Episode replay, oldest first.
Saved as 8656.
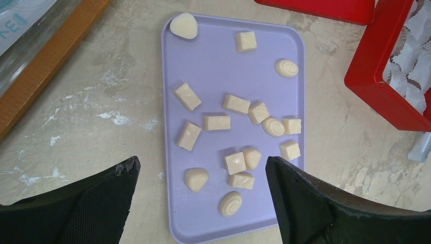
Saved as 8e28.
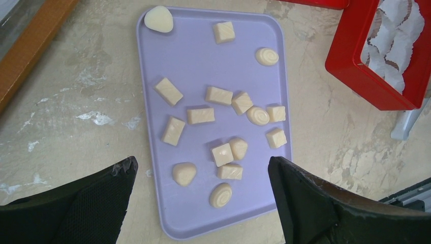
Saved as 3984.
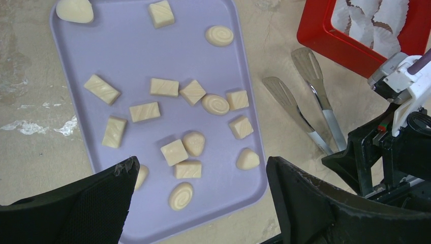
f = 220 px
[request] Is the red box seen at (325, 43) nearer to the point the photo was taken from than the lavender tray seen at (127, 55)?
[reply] Nope
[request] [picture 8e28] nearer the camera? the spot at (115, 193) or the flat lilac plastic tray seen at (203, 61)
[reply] The spot at (115, 193)
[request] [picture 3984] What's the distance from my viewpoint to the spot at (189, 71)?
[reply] ~289 mm
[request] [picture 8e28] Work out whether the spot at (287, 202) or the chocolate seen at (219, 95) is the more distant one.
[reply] The chocolate seen at (219, 95)
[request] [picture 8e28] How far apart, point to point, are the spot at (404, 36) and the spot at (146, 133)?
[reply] ~544 mm
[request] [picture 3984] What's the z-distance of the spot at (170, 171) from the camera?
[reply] ~288 mm
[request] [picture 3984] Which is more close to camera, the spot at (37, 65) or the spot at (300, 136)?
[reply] The spot at (37, 65)
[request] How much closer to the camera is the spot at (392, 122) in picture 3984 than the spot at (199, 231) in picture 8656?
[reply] 73 mm
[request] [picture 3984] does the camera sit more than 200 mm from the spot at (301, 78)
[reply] Yep
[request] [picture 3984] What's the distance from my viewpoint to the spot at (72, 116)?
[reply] ~251 mm
